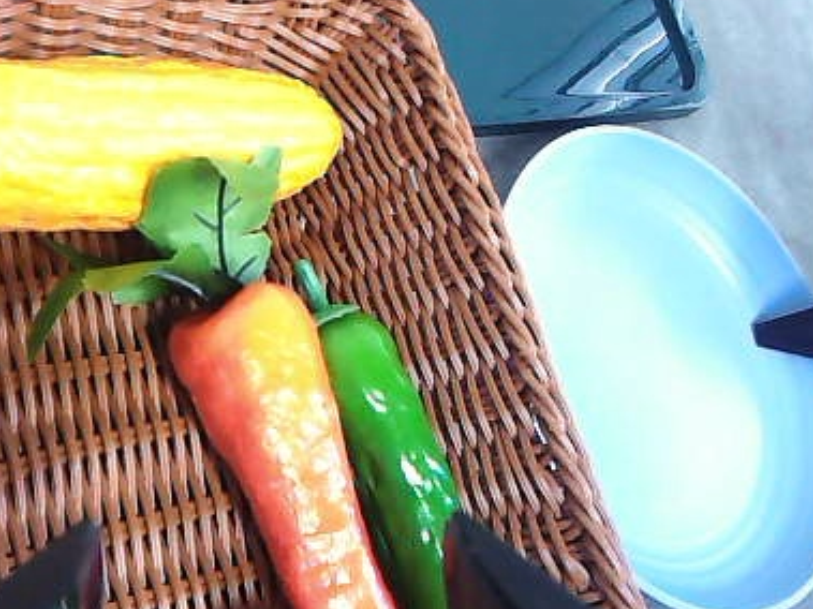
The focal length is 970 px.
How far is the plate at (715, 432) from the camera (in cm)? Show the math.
Actual size ~ 20.7 cm
Edge pixels: (609, 127), (786, 608)
Apparent size = sqrt((786 - 609)**2 + (608 - 127)**2) = 513 px
Depth = focal length * actual size / apparent size = 970 * 20.7 / 513 = 39.1 cm
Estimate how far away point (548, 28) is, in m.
0.455
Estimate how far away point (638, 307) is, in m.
0.429
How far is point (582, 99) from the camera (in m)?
0.448
